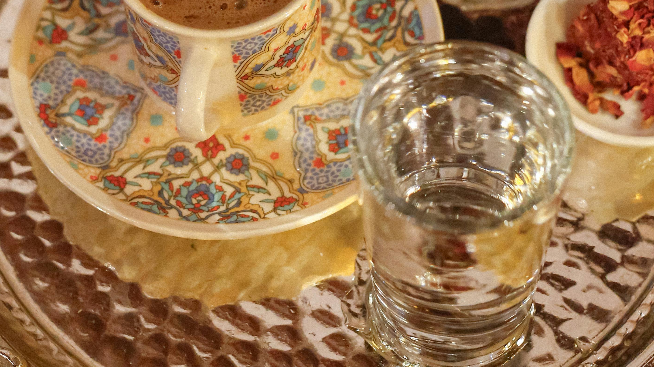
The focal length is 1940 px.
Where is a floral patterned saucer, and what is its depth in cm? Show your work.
Pixel: (142, 129)
Opposite edges: (22, 125), (440, 36)
Span in the image = sqrt((440 - 22)^2 + (125 - 36)^2) = 427 px
Real span ≈ 12.4 cm
Depth = focal length * real span / span in the image = 1940 * 12.4 / 427 = 56.3 cm
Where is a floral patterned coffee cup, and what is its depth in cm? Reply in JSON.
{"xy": [232, 54], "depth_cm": 52.2}
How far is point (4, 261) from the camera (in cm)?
53.8
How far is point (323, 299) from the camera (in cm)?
52.6
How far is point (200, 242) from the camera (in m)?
0.540
